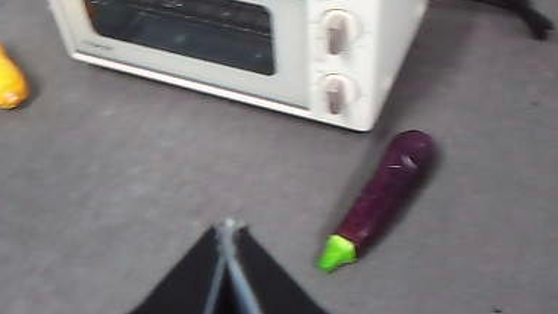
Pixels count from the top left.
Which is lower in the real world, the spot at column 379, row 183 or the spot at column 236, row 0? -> The spot at column 379, row 183 is lower.
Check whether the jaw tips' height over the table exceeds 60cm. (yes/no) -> no
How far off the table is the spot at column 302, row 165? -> Its height is 0cm.
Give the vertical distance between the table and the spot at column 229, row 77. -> It's 5cm up.
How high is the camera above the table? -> The camera is at 52cm.
